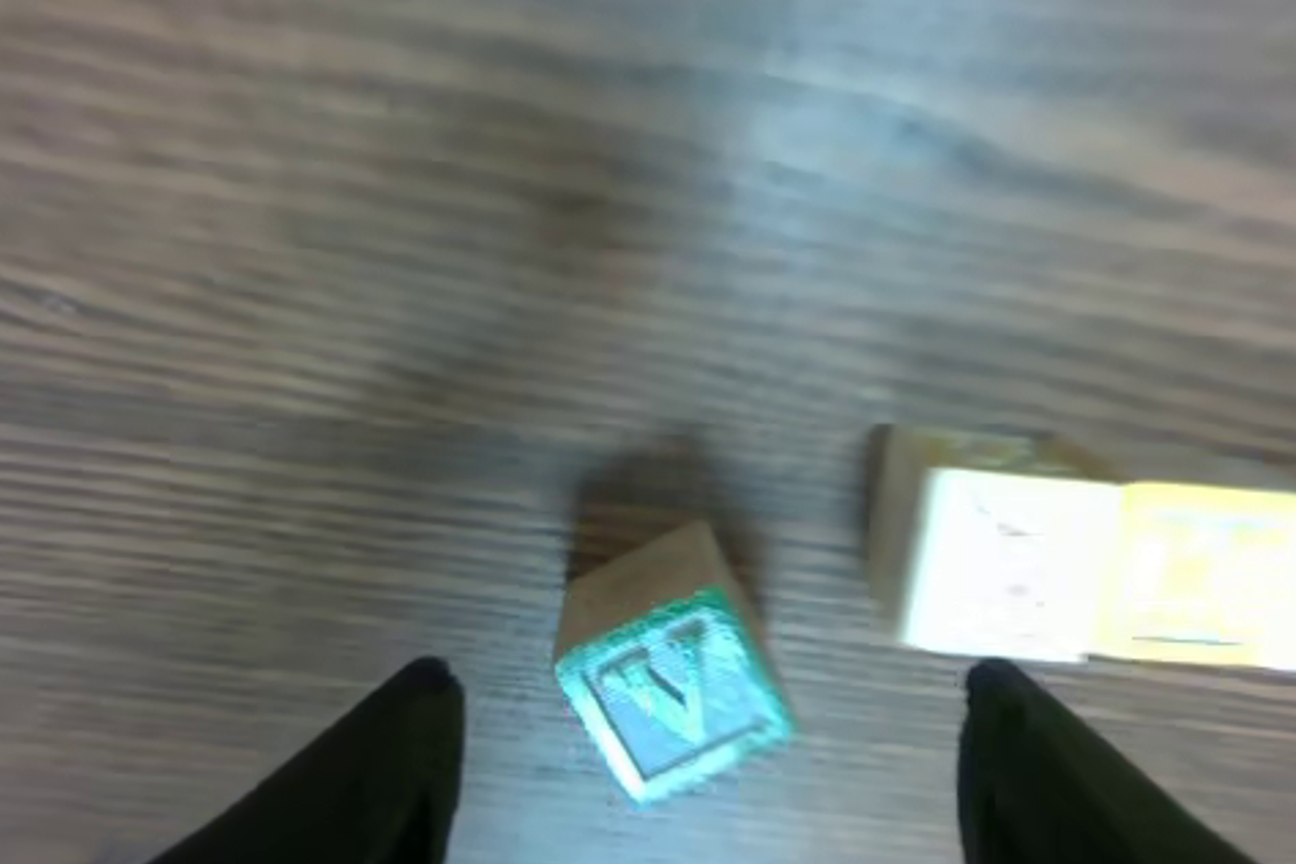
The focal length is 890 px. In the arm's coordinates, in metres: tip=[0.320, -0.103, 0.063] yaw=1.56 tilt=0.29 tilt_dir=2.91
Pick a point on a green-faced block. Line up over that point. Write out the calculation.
Green-faced block: at (673, 673)
Going straight down, the gripper lands at: (673, 566)
Error right in the image ≈ 0.000 m
Error up in the image ≈ -0.013 m
Image right, in the arm's axes = (cos(yaw), sin(yaw)) = (cos(1.56), sin(1.56)) = (0.011, 1.000)
Image up, in the arm's axes = (-sin(yaw), cos(yaw)) = (-1.000, 0.011)
Move = error right · image right + error up · image up = 0.000 · (0.011, 1.000) + (-0.013) · (-1.000, 0.011) = (0.013, 0.000) m
Goal = tip + move = (0.320, -0.103) + (0.013, 0.000) = (0.333, -0.103) m
Distance to move = √(0.013² + 0.000²) = 0.013 m
Lined up to begin with (within 0.02 m)? 0.013 < 0.02, so yes
